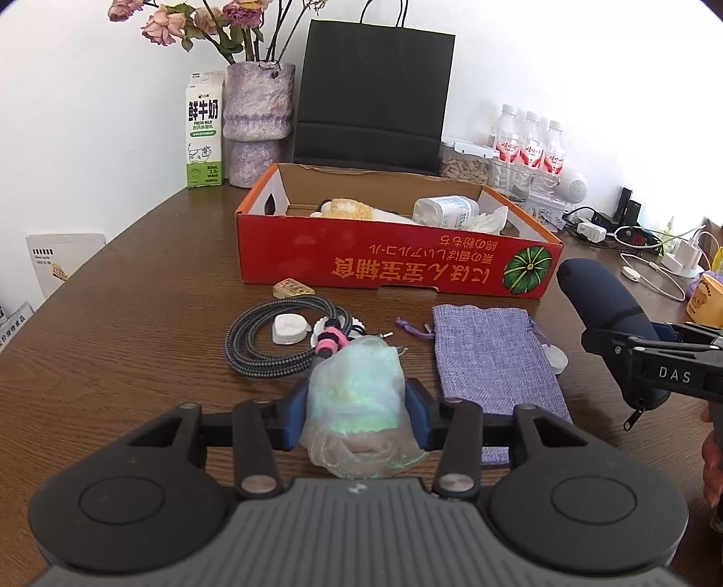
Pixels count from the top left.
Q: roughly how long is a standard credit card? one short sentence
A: A standard credit card is about 85.6 mm long.
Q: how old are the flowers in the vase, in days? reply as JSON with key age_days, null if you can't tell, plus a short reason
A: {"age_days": null, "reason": "can't tell the flowers' age from a photo"}
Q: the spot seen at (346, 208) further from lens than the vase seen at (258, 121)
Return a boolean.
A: false
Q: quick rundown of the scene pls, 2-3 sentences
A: Dark wood table against a pale wall, with a red open box of assorted items, a coiled dark hose or cord, and a purple drawstring pouch on it. A vase of flowers, a milk carton, and a black panel stand at the back, with water bottles and cables to the right. Black gripper jaws are in the foreground, and another black gripper comes in from the right near a dark navy padded item.
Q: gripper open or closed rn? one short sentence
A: It's closed around something, with the jaws not fully shut.
